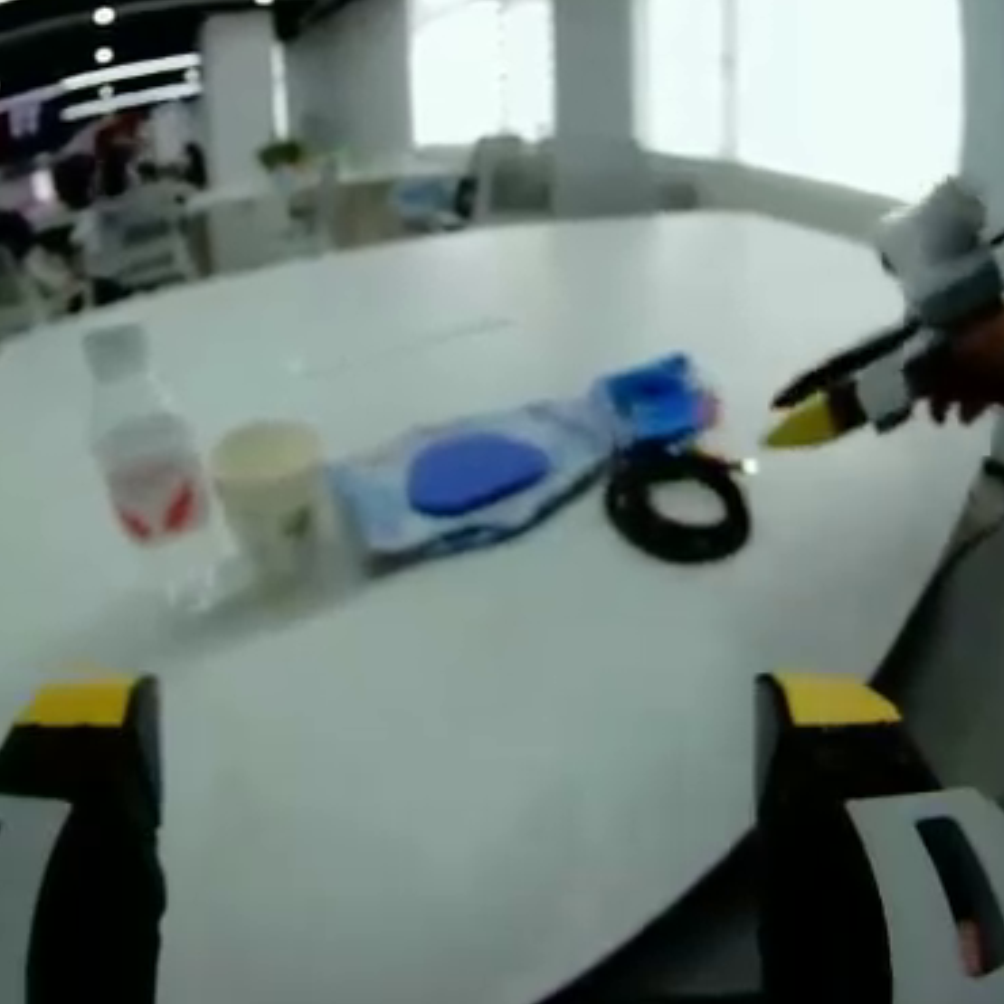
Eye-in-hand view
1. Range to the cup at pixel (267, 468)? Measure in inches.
12 inches
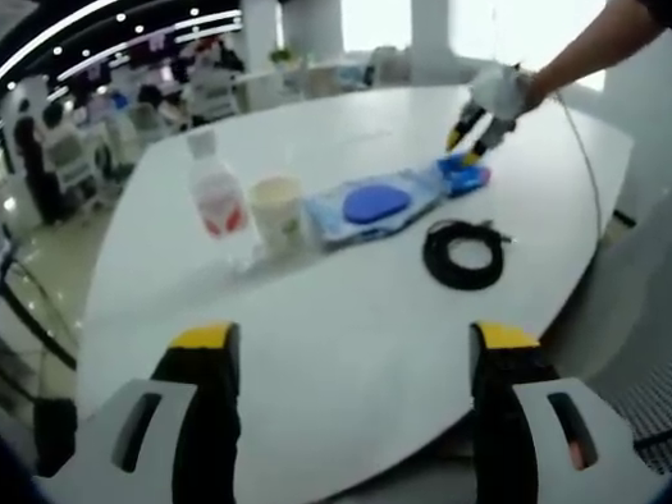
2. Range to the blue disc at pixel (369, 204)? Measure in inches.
16 inches
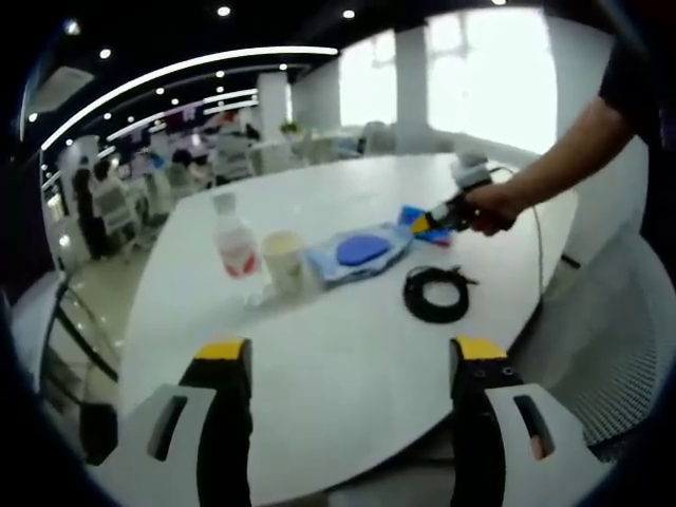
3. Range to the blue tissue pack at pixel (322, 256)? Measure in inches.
16 inches
